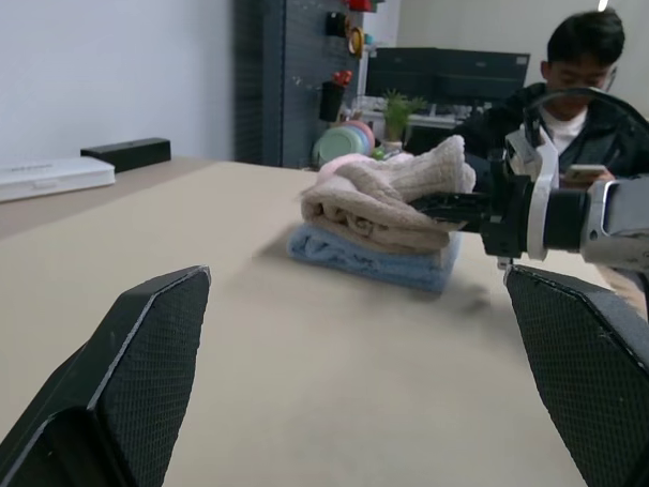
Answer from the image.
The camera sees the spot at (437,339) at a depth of 0.30 metres.
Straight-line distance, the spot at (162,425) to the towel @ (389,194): 0.34 metres.
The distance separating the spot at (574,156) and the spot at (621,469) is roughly 1.13 metres.
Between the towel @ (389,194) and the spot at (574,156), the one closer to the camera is the towel @ (389,194).
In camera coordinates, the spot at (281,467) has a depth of 0.18 metres.
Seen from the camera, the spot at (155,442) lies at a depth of 0.07 metres.
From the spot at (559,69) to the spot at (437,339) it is 0.95 metres.
